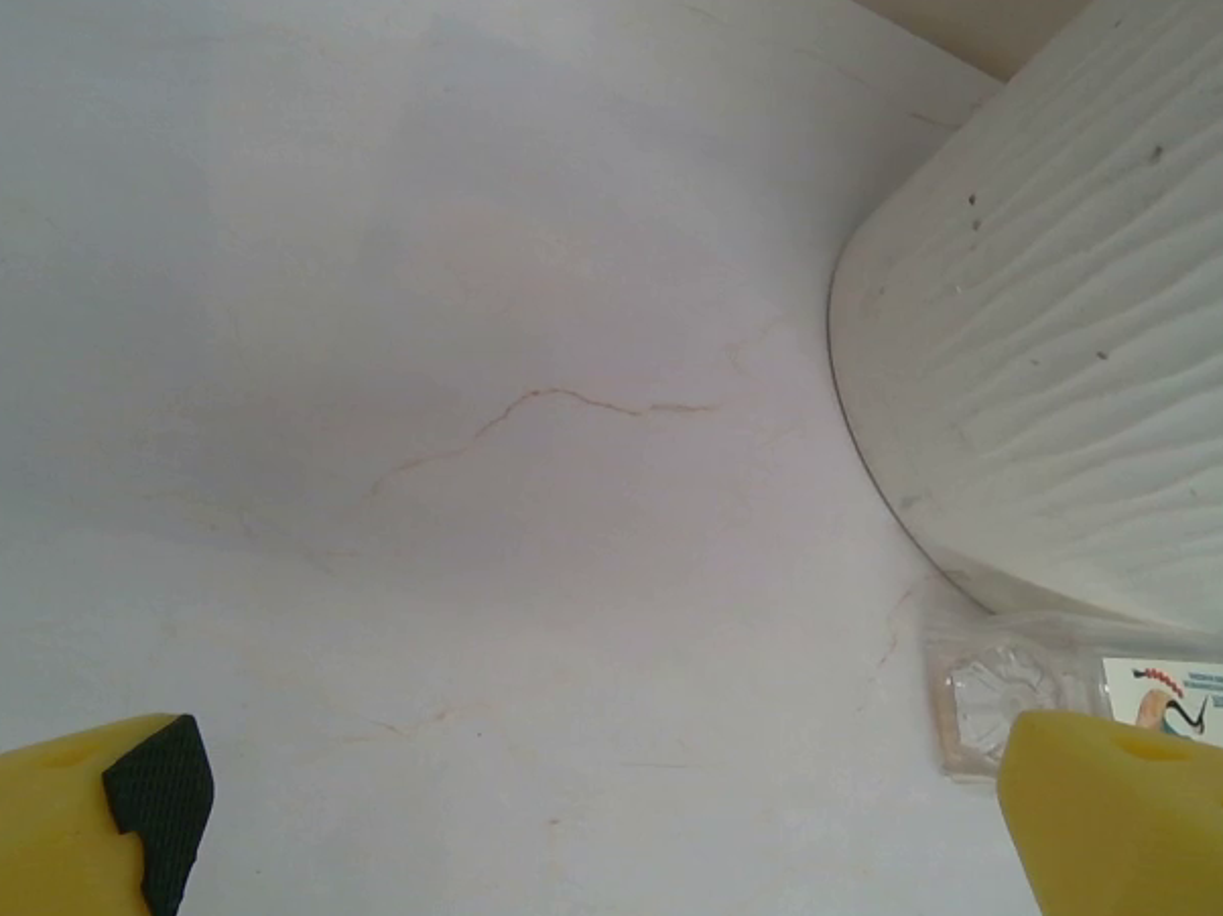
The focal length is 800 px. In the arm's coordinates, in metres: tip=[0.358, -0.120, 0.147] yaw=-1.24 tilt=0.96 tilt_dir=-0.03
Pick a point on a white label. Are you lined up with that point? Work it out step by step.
White label: pixel (1181, 699)
Spot straight below the gripper: (374, 789)
Error right in the picture ≈ 0.239 m
Error up in the picture ≈ 0.026 m
Picture right, in the arm's axes = (cos(yaw), sin(yaw)) = (cos(-1.24), sin(-1.24)) = (0.325, -0.946)
Picture up, in the arm's axes = (-sin(yaw), cos(yaw)) = (0.946, 0.325)
Move = error right × picture right + error up × picture up = 0.239 × (0.325, -0.946) + 0.026 × (0.946, 0.325) = (0.102, -0.218) m
New position = tip + move = (0.358, -0.120) + (0.102, -0.218) = (0.460, -0.338) m
Length of the move = √(0.102² + (-0.218)²) = 0.241 m
Lined up (within 0.02 m)? 0.241 ≥ 0.02, so no
